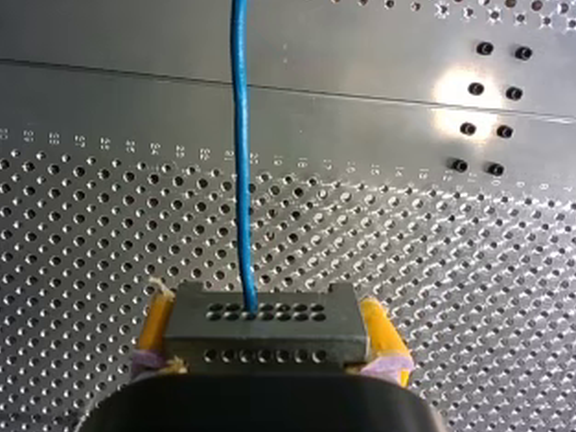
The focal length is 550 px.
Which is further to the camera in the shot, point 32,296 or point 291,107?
point 32,296

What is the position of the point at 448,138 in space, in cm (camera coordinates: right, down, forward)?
(12.8, -6.2, 45.4)

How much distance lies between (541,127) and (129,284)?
363 millimetres

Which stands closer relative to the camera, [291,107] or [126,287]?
[291,107]

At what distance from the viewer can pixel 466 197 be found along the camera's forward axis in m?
0.469

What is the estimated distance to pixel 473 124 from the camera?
45.2 cm

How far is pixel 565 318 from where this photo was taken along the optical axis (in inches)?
19.96

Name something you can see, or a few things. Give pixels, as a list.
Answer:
- grey connector [264,337]
- cable [240,162]

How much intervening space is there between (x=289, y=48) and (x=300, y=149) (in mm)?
78

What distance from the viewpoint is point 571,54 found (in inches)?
17.36

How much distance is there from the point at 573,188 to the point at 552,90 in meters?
0.083

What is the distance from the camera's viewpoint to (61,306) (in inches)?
18.74

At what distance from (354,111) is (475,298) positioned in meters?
0.199

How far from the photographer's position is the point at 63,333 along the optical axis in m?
0.484

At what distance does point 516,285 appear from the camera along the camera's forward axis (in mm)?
494

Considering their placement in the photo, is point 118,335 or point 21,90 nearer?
point 21,90

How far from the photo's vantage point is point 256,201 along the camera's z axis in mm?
460

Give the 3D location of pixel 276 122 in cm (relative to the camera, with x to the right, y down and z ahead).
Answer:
(-0.9, -7.4, 44.2)
